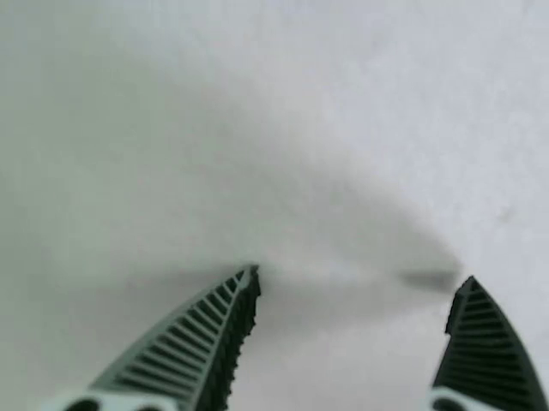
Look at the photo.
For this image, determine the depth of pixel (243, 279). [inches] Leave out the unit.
4.4

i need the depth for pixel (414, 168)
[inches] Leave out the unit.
4.2

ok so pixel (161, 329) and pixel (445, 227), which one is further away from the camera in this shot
pixel (445, 227)

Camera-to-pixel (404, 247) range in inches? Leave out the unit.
4.6

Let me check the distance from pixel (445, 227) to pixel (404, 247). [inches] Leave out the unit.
0.5

